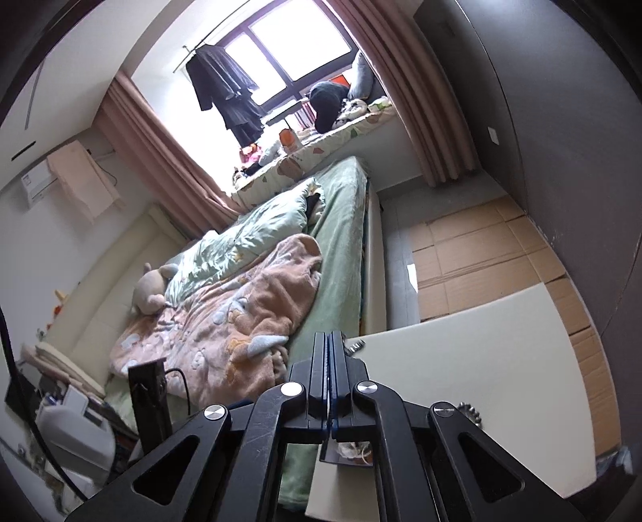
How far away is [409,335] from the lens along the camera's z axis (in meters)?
0.430

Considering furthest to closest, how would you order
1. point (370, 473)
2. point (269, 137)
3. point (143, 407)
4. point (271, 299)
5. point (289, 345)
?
point (269, 137) > point (271, 299) > point (289, 345) > point (370, 473) > point (143, 407)

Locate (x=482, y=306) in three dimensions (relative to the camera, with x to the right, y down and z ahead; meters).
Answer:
(0.283, 0.053, 0.377)

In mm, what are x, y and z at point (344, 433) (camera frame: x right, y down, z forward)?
(6, 47, 63)

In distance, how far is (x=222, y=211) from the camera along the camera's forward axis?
1.958 m

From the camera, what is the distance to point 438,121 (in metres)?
1.187

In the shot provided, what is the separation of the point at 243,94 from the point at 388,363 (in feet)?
7.791

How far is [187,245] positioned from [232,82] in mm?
1646

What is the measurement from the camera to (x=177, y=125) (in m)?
1.678

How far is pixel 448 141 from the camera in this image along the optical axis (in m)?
1.270

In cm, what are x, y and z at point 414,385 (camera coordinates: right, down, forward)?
(14.6, 17.7, 35.7)

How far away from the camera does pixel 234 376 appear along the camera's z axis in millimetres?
479

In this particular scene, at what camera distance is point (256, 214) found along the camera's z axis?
1.171 metres

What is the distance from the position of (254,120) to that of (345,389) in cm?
245.9

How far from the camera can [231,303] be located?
27.84 inches

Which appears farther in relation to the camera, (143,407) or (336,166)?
(336,166)

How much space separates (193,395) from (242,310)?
0.935 ft

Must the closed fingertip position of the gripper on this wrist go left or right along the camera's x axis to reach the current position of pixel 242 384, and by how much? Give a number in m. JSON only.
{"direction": "left", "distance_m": 0.177}

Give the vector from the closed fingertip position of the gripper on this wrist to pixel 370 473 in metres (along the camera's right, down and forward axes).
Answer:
(0.068, 0.258, 0.150)

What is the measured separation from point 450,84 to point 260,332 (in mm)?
1724

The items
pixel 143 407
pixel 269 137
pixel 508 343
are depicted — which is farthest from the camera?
pixel 269 137

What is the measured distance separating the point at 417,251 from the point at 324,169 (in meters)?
0.868

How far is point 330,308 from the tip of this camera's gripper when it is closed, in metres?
0.486

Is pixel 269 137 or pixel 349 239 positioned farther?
pixel 269 137

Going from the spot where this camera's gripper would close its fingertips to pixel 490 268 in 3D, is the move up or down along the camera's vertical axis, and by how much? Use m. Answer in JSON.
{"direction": "up", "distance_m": 0.071}

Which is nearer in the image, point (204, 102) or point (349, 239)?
point (349, 239)

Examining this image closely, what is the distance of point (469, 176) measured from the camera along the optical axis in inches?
56.02
